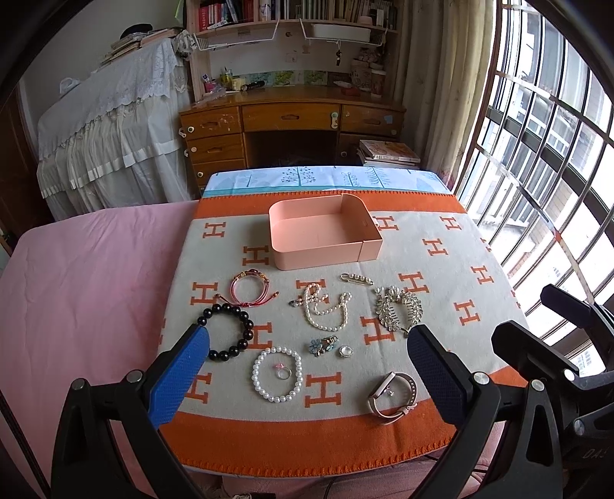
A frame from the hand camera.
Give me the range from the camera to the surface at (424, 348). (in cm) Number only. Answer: 9.1
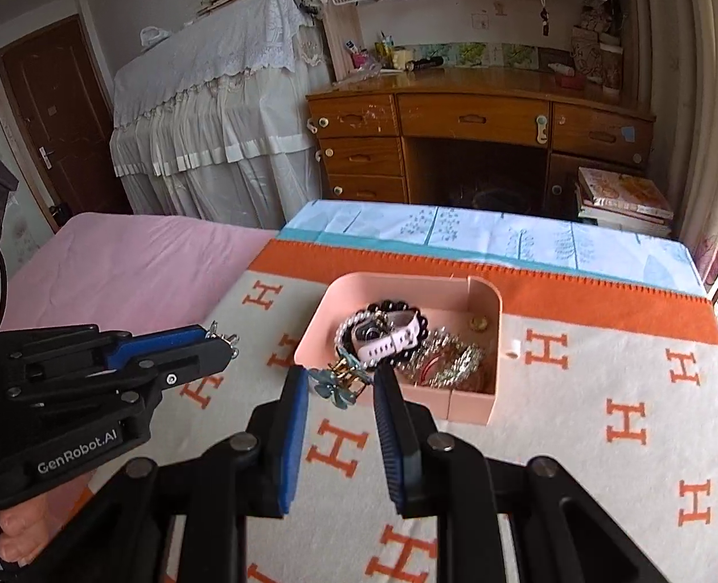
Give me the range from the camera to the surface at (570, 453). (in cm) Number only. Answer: 22.9
